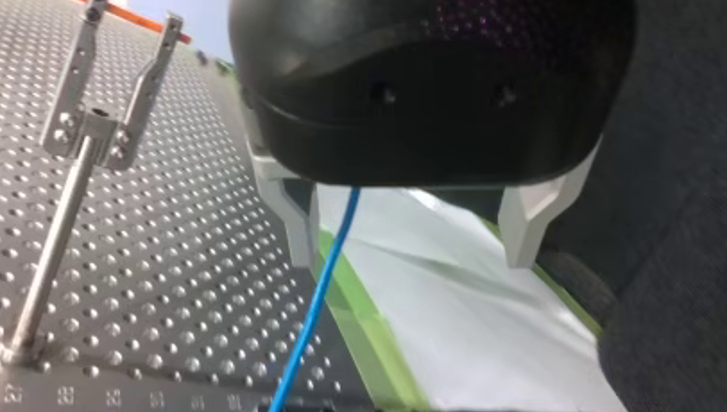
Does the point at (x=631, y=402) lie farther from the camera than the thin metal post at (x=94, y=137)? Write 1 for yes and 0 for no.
1

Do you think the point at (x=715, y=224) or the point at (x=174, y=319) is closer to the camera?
point at (x=174, y=319)

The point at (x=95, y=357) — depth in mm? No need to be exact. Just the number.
265

